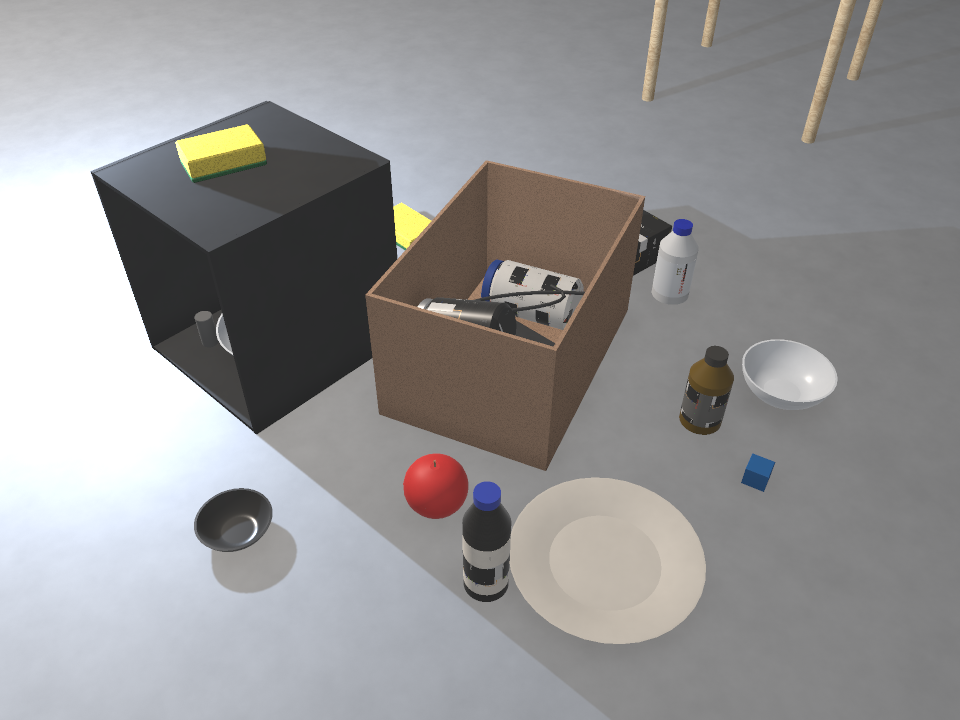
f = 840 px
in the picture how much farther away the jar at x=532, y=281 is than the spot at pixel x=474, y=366 approximately 24.7 centimeters
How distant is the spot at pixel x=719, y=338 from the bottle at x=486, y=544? approximately 62.0 centimeters
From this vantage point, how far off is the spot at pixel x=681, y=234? approximately 133.8 centimeters
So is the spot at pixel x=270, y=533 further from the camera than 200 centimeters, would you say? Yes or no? no
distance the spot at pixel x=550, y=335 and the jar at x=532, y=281 approximately 9.4 centimeters
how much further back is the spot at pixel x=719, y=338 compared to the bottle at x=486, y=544 approximately 43.2 centimeters
